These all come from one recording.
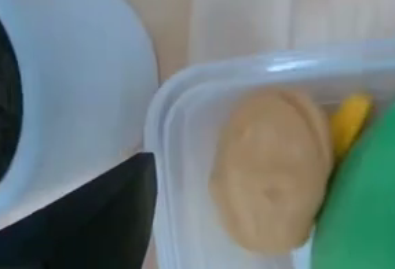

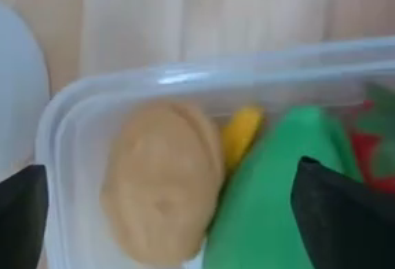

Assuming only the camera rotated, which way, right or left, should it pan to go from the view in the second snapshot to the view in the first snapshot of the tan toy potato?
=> left
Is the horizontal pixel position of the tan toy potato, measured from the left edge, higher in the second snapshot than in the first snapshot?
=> no
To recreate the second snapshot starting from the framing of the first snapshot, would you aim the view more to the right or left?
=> right
